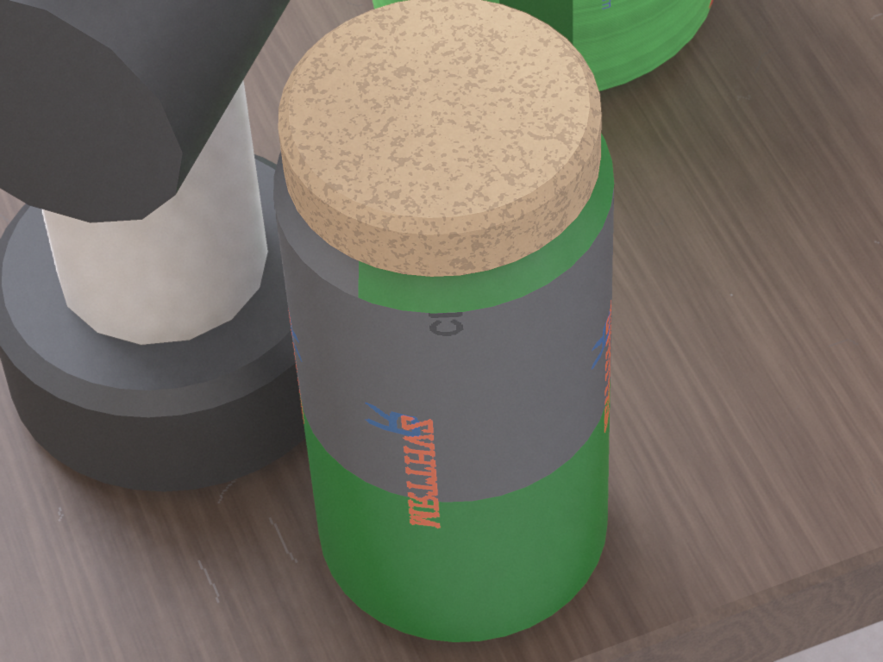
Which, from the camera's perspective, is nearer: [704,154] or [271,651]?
[271,651]

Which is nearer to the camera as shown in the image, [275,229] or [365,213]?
[365,213]

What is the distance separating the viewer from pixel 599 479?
1.719ft

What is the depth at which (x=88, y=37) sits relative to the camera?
0.46 m

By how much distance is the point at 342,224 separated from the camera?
44.5 cm

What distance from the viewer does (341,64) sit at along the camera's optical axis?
462 millimetres

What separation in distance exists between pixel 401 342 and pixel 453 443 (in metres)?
0.03

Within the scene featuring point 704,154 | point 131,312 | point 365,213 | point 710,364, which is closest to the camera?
point 365,213

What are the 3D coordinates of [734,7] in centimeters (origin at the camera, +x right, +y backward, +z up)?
(7.3, -65.5, 8.1)

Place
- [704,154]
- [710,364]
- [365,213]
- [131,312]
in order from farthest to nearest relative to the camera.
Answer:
[704,154] → [710,364] → [131,312] → [365,213]

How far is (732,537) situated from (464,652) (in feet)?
0.21

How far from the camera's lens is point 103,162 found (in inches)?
19.24

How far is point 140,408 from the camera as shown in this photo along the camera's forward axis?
0.54 meters

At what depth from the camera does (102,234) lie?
52.5cm

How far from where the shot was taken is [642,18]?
61.8cm

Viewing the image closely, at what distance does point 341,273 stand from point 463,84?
0.04 meters

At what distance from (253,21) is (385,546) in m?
0.10

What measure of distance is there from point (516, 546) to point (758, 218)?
13.4 centimetres

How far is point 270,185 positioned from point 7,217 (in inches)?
3.10

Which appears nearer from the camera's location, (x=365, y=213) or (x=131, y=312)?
(x=365, y=213)

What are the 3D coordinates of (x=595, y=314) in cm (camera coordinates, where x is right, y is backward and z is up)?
(2.8, -47.8, 0.3)

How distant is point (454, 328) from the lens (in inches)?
17.93

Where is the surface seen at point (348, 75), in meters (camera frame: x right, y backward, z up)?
(-0.016, -0.460, 0.045)
